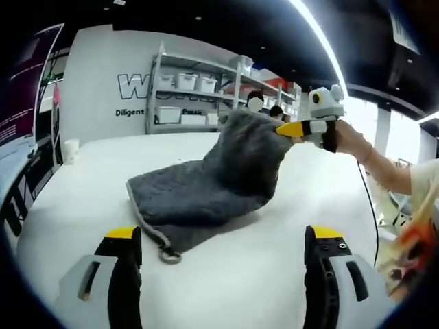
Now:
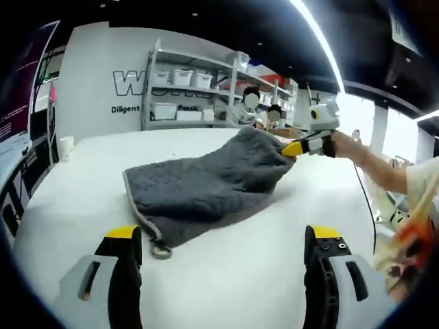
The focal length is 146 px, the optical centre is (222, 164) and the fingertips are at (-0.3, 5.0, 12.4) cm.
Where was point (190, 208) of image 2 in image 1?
[194, 214]
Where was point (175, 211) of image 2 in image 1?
[180, 218]
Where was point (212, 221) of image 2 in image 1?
[217, 225]
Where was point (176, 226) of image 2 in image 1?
[183, 233]
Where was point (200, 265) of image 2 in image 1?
[206, 270]
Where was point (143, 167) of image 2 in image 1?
[146, 175]
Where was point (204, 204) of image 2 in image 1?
[208, 209]
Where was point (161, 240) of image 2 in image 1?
[170, 247]
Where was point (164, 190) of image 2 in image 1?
[168, 198]
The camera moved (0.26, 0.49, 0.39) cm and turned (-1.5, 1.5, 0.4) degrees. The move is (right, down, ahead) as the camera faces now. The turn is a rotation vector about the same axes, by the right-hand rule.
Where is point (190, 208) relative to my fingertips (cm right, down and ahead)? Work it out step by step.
In image 1: (194, 214)
Lens distortion: small
Corrected for the turn = (194, 214) rotated by (1.5, -1.5, -0.4) degrees = (191, 210)
Disparity in y = 210 - 208 = 2 px, too small to triangulate
Depth ≈ 19.6 cm
Right of the camera ≈ -4.5 cm
Down from the camera ≈ 6.2 cm
Offset = (right, down, depth) - fingertips = (-4.5, 6.2, 19.6) - (-0.3, 5.0, 12.4) = (-4.2, 1.2, 7.2) cm
If I closed now, would that point be between the fingertips? no
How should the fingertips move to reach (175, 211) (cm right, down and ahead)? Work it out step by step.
In image 1: (180, 218)
Lens distortion: small
Corrected for the turn = (180, 218) rotated by (1.5, -1.5, -0.4) degrees = (177, 214)
Disparity in y = 214 - 211 = 3 px, too small to triangulate
Depth ≈ 19.0 cm
Right of the camera ≈ -6.6 cm
Down from the camera ≈ 6.7 cm
Offset = (right, down, depth) - fingertips = (-6.6, 6.7, 19.0) - (-0.3, 5.0, 12.4) = (-6.3, 1.7, 6.6) cm
If I closed now, would that point be between the fingertips? no
